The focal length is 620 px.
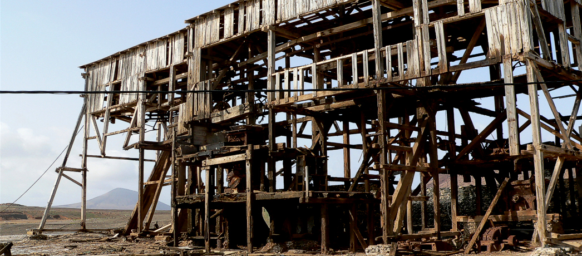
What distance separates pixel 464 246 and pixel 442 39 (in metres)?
7.12

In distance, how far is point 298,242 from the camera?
22.5 m

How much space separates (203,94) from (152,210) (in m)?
7.82

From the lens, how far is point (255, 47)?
26.6 metres

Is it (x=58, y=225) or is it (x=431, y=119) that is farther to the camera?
(x=58, y=225)

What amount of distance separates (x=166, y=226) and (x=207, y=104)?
8.29 m

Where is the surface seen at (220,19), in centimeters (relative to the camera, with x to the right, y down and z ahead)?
(-306, -469, 2677)

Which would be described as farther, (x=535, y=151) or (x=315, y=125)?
(x=315, y=125)

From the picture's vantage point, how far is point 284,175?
2350 cm

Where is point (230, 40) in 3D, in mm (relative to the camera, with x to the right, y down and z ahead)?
(-2571, -3674, 26219)

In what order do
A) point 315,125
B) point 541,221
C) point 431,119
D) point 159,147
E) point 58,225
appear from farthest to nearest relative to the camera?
1. point 58,225
2. point 159,147
3. point 315,125
4. point 431,119
5. point 541,221

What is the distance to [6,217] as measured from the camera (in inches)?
2589

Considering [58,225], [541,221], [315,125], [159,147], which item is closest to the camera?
[541,221]

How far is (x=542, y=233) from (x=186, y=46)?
19873 mm

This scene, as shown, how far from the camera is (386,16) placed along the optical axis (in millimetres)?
21000

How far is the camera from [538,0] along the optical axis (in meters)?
19.2

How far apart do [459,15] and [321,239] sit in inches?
357

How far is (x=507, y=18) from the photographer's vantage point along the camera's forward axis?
17797mm

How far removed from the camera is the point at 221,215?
26.5m

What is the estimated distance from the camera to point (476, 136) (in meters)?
21.7

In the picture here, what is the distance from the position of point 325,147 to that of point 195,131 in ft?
20.6

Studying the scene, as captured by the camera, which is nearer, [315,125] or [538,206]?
[538,206]

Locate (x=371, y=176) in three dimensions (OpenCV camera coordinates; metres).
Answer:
(2.96, 1.79, 22.89)
